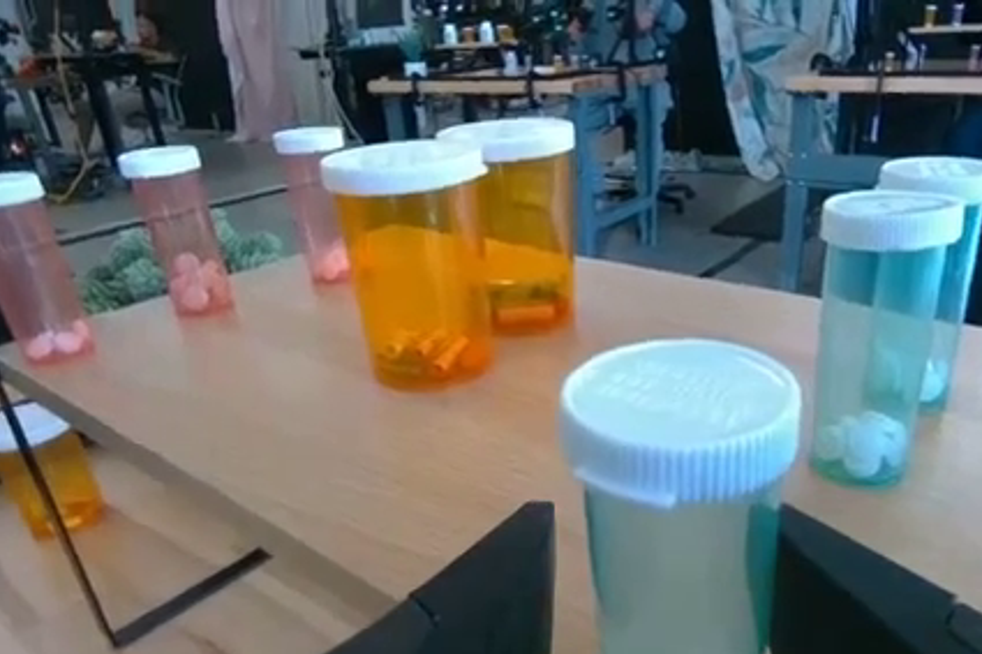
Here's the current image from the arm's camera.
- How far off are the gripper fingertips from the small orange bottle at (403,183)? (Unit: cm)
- The Euclidean distance from the gripper fingertips to the small orange bottle at (403,183) is 13.8 cm.
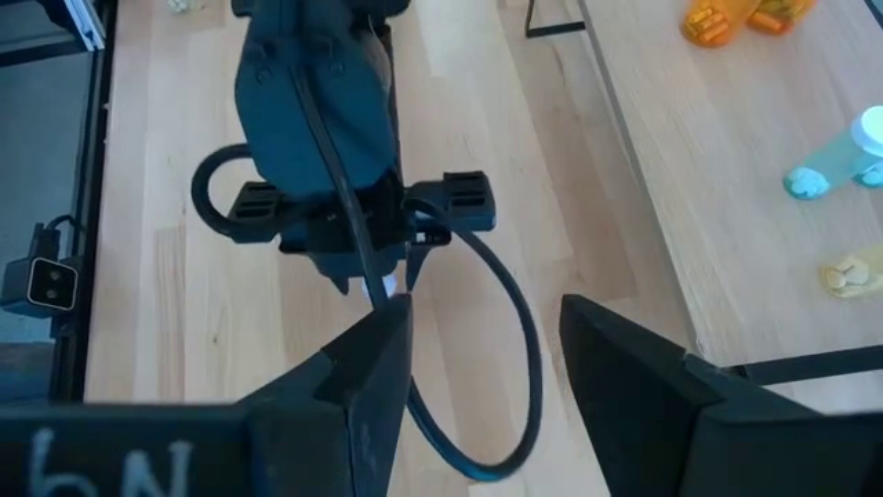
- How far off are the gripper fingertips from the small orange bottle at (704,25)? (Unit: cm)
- The Euclidean distance from the gripper fingertips to the small orange bottle at (704,25) is 32.5 cm.
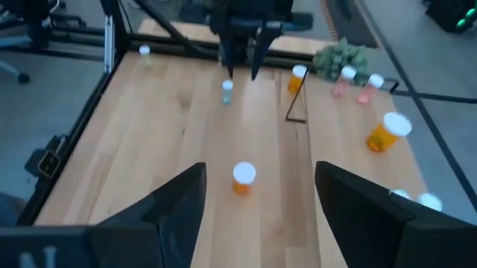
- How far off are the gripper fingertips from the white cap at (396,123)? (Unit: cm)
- The Euclidean distance from the gripper fingertips to the white cap at (396,123) is 39.2 cm.
